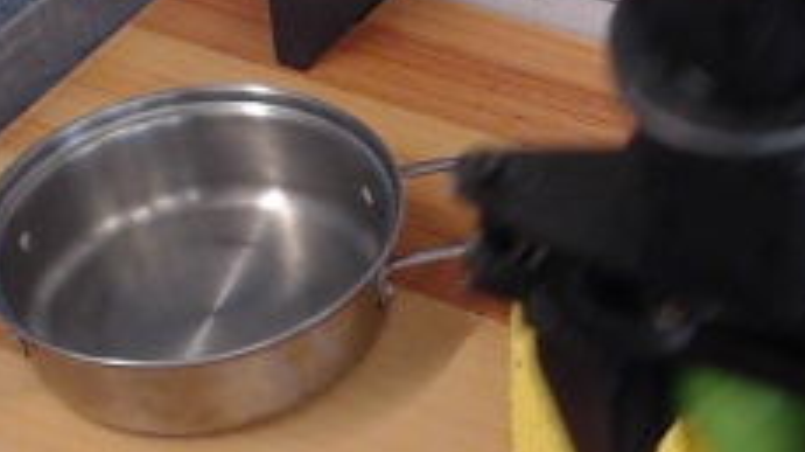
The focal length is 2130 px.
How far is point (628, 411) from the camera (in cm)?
37.8
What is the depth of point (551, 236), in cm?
34.5
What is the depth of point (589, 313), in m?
0.355
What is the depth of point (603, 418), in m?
0.368
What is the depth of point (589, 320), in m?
0.356
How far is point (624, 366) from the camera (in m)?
0.368
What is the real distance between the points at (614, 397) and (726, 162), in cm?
7.0
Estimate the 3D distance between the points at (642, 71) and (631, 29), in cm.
0.7
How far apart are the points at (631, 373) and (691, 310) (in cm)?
4.2
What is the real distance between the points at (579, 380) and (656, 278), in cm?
3.2
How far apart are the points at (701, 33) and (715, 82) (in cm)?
0.8
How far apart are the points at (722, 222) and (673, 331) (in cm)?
4.0
